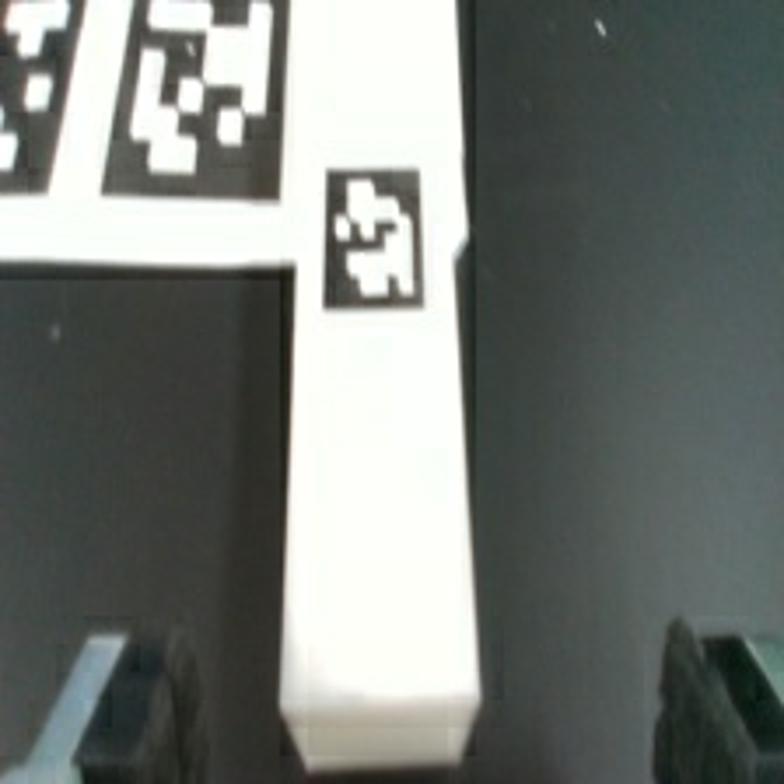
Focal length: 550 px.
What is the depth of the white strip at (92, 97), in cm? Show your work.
Physical size ≈ 1.2 cm
Edges: (71, 94), (112, 101)
Size in pixels = √((112 − 71)² + (101 − 94)²) = 42 px
Distance from the camera = focal length × physical size ÷ size in pixels = 550 × 1.2 ÷ 42 = 15.7 cm
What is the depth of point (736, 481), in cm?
12.8
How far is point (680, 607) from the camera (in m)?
0.12
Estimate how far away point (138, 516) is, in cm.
12.5
